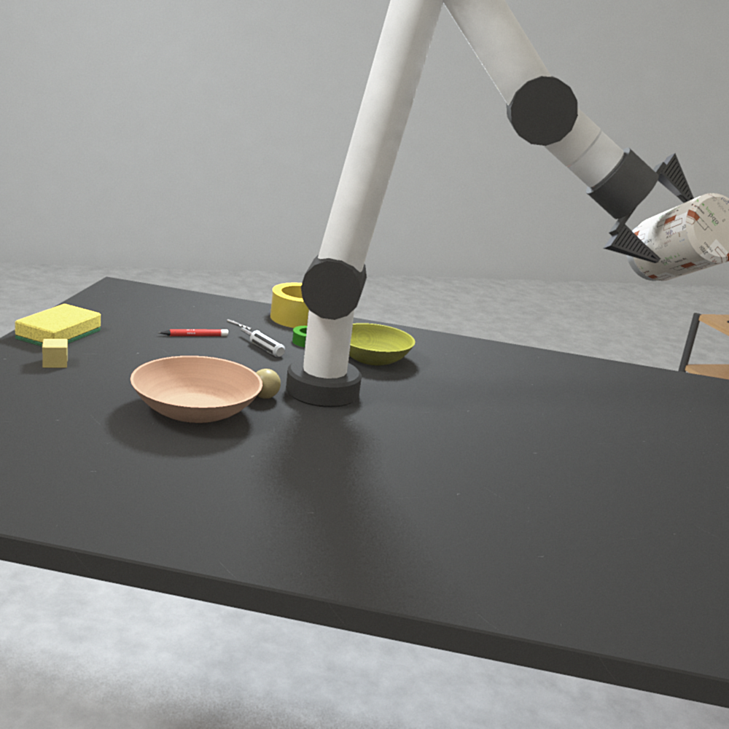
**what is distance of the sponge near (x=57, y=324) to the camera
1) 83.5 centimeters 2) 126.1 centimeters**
2) 126.1 centimeters

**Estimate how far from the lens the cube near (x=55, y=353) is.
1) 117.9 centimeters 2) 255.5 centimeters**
1) 117.9 centimeters

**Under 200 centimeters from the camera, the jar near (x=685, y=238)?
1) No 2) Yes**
2) Yes

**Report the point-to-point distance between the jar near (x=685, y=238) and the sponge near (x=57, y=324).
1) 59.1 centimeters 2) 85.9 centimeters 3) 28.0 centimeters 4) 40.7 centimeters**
2) 85.9 centimeters

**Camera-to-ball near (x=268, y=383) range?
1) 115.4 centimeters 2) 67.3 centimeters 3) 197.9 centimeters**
1) 115.4 centimeters

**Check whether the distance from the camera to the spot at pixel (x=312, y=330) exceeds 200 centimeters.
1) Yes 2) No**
2) No

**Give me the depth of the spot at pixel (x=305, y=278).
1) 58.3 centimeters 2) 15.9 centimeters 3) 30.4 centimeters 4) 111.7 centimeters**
4) 111.7 centimeters

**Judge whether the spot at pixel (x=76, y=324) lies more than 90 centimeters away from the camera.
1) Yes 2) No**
1) Yes

